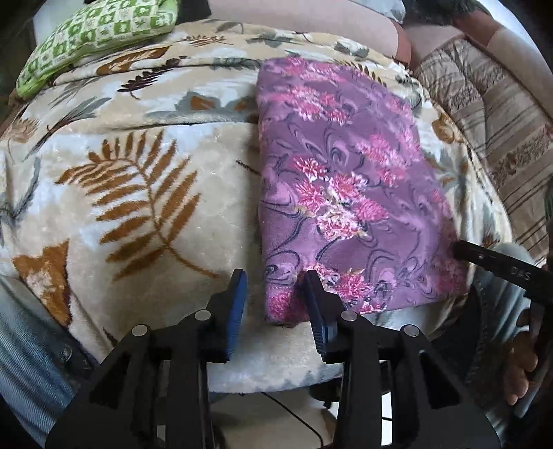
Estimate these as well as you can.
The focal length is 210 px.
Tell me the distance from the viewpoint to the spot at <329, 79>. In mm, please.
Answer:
That's 196 mm.
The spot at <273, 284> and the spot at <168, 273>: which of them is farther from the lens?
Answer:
I think the spot at <168, 273>.
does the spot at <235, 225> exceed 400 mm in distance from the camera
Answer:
Nope.
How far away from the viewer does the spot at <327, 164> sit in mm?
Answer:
150 mm, roughly.
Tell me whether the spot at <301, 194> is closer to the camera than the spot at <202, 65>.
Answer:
Yep.
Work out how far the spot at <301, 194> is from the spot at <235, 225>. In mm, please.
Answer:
That's roughly 55 mm.
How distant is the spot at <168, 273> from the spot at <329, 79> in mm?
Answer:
~251 mm
